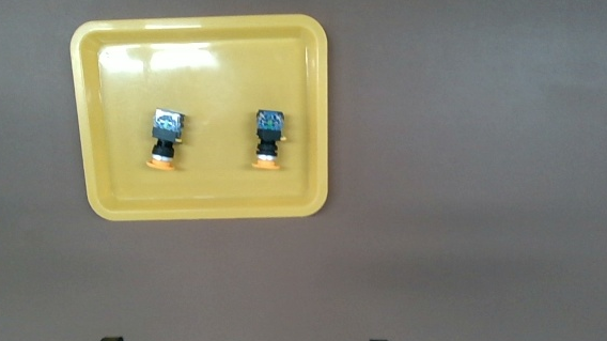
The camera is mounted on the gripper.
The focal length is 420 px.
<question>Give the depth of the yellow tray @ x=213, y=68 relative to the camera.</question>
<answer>About 567 mm.</answer>
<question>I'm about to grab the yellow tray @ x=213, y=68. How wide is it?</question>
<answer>Approximately 336 mm.</answer>
